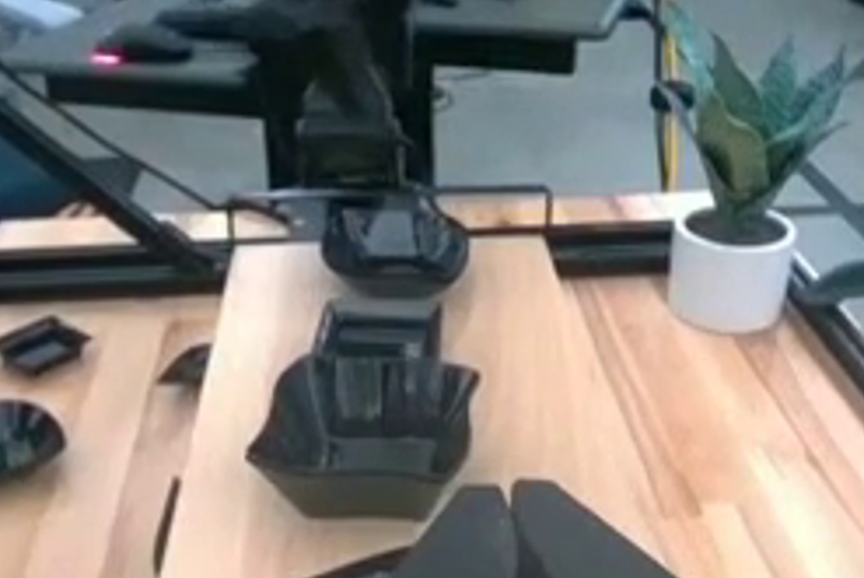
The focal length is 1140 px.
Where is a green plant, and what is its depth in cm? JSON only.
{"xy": [757, 124], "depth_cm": 82.5}
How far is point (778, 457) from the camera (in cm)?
76.0
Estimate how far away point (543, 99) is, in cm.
380.2
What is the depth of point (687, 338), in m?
0.906
